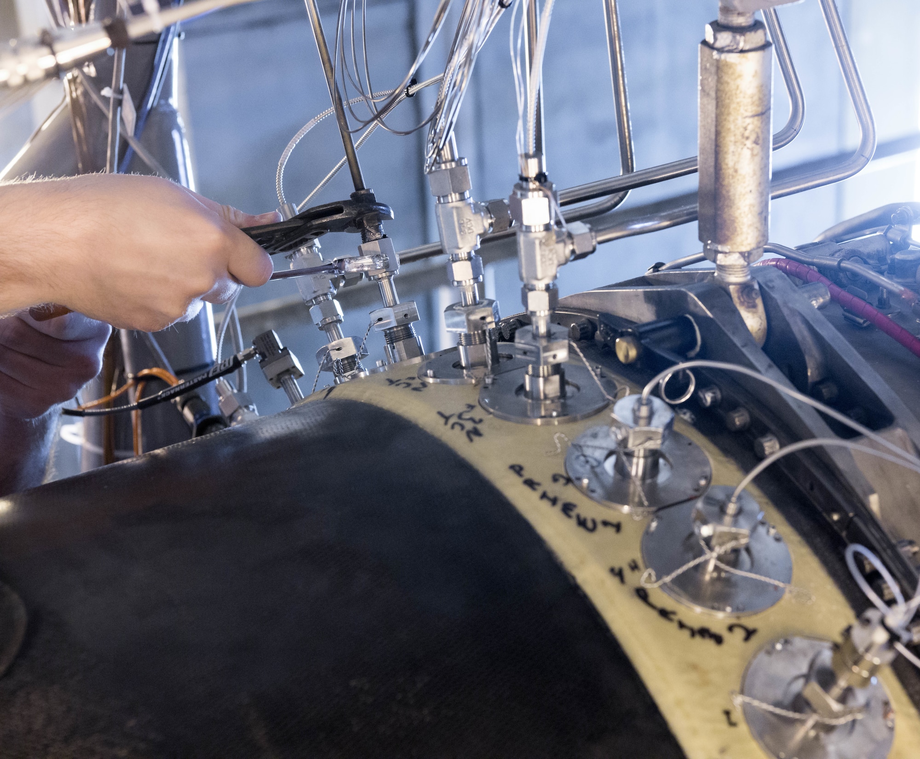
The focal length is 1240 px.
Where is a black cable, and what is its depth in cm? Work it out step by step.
Location: (171, 390)
Edge pixels: (68, 416), (255, 355)
Span in pixels = √((255 − 68)² + (416 − 355)²) = 197 px
Real span ≈ 14.6 cm
Depth = focal length × real span ÷ span in pixels = 1240 × 14.6 ÷ 197 = 91.9 cm
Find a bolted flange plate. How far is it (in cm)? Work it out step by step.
Location: (717, 580)
Edge pixels: (646, 529), (787, 582)
Span in pixels = √((787 − 646)² + (582 − 529)²) = 151 px
Real span ≈ 7.8 cm
Depth = focal length × real span ÷ span in pixels = 1240 × 7.8 ÷ 151 = 64.1 cm
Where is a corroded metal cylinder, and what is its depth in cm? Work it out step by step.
Location: (734, 139)
Edge pixels: (732, 251), (734, 26)
Span in pixels = √((734 − 732)² + (251 − 26)²) = 225 px
Real span ≈ 12.5 cm
Depth = focal length × real span ÷ span in pixels = 1240 × 12.5 ÷ 225 = 68.9 cm
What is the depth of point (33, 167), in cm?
111.5
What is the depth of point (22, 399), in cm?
97.0
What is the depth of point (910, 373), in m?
0.777
